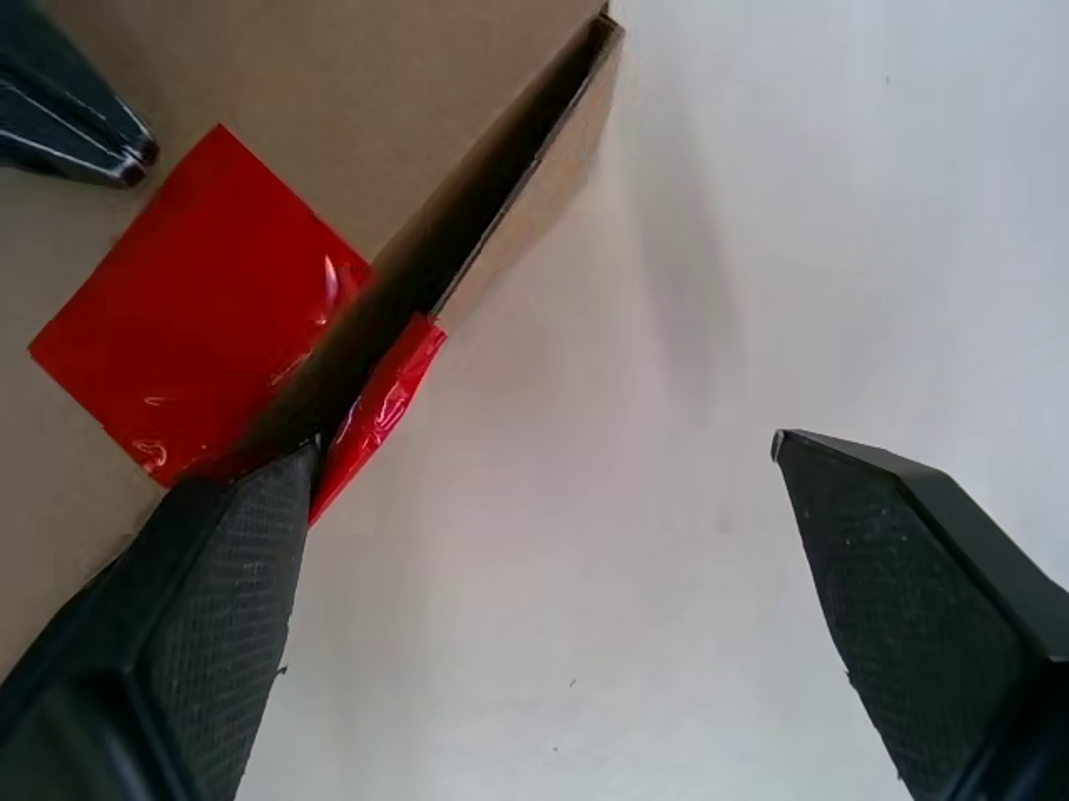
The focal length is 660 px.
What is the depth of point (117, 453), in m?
0.09
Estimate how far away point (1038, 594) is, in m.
0.06
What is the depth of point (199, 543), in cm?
6.4
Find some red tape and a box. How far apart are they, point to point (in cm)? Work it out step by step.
Red tape: pixel (202, 326), depth ≈ 9.4 cm
Box: pixel (336, 100), depth ≈ 9.5 cm
Gap in the image plane ≈ 3.8 cm
Depth gap = 9.5 - 9.4 = 0.1 cm
Total distance = sqrt(gap in the image plane^2 + depth gap^2) = sqrt(3.8^2 + 0.1^2) = 3.8 cm
